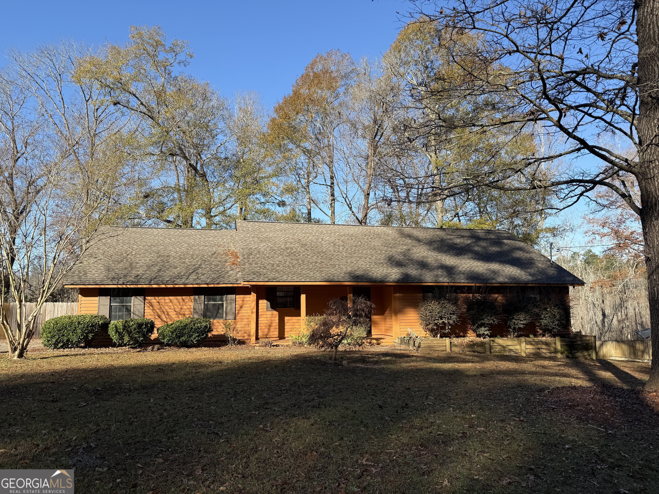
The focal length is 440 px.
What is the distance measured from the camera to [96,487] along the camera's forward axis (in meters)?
4.47

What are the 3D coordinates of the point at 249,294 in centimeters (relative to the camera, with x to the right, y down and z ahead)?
(-331, 196, 1827)

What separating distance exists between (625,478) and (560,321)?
14787mm

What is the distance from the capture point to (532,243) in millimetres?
29406

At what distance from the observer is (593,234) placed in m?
25.4

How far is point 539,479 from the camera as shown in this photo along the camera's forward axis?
15.6 feet

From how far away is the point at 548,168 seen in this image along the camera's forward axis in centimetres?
2958

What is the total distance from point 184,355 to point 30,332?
4336mm

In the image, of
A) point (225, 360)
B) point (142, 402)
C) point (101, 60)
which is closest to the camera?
point (142, 402)

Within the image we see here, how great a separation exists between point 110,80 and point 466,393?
2652 centimetres

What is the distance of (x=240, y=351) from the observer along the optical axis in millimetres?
15102

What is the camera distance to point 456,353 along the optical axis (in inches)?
603

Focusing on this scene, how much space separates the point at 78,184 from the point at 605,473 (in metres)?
18.6

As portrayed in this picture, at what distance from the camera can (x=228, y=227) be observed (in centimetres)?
2891

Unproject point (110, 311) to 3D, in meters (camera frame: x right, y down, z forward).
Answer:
(-8.43, 2.46, 17.06)

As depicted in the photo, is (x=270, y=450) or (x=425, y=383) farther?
(x=425, y=383)

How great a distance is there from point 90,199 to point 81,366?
5787 millimetres

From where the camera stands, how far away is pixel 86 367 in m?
11.4

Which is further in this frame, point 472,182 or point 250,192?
point 250,192

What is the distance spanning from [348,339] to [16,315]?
49.5 feet

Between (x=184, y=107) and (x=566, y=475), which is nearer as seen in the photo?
(x=566, y=475)

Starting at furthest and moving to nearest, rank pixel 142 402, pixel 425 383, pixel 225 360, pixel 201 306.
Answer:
pixel 201 306
pixel 225 360
pixel 425 383
pixel 142 402

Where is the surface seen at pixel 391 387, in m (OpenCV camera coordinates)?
(1.28, 2.92, 9.22)
